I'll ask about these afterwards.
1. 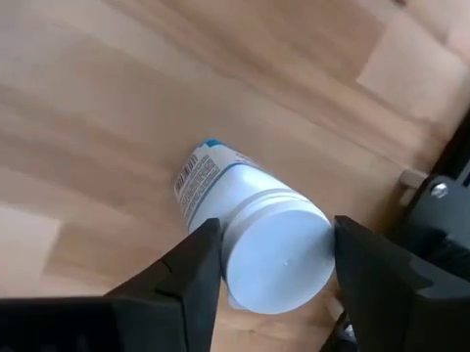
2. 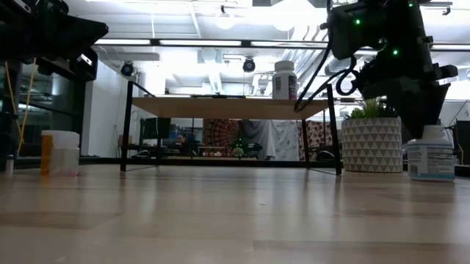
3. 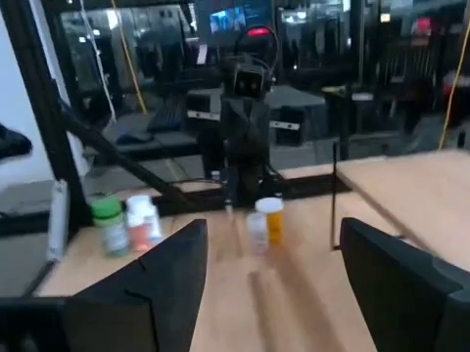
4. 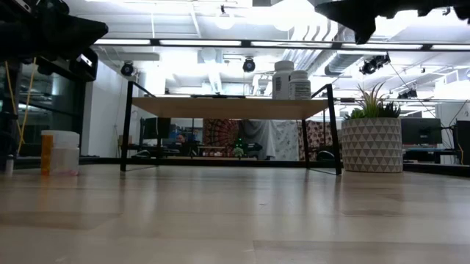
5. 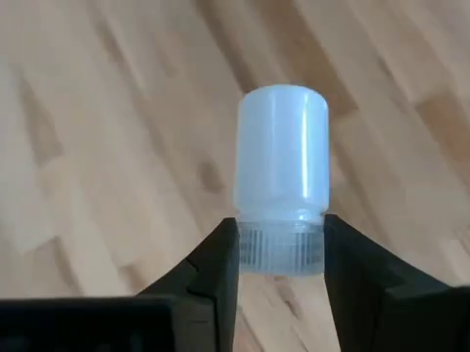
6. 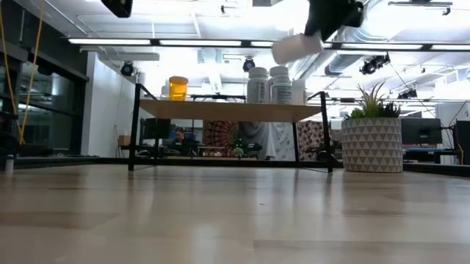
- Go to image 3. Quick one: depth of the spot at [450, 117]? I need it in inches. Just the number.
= 96.0
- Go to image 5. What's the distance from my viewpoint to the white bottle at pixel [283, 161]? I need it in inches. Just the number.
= 4.0
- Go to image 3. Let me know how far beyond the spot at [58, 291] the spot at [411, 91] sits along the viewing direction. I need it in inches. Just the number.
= 65.2
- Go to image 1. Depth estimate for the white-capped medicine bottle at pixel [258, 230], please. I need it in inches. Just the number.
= 3.7
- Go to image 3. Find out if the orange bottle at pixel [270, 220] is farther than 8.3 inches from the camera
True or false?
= true
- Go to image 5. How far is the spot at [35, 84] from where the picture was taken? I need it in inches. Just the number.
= 12.8
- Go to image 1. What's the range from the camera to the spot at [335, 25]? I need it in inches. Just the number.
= 6.5
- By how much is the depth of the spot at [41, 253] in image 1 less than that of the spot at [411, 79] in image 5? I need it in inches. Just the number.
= 4.5
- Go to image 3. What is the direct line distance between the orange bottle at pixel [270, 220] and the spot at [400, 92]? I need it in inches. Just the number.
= 80.7
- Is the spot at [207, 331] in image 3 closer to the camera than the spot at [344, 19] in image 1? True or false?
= false
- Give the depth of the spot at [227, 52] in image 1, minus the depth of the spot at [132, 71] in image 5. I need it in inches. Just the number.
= -6.3
